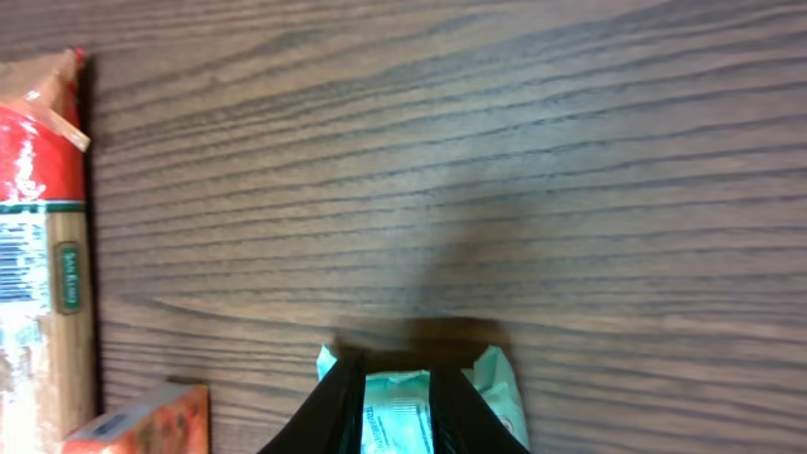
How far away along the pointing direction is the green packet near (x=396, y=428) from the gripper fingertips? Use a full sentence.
The gripper's remaining advance to be level with the green packet near (x=396, y=428) is 26 mm.
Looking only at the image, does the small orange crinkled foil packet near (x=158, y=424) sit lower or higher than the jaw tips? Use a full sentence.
In the image, the small orange crinkled foil packet near (x=158, y=424) appears lower than the jaw tips.
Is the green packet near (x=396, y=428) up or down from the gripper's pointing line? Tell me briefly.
Move down.
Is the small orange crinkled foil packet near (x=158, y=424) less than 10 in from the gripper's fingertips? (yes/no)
Yes
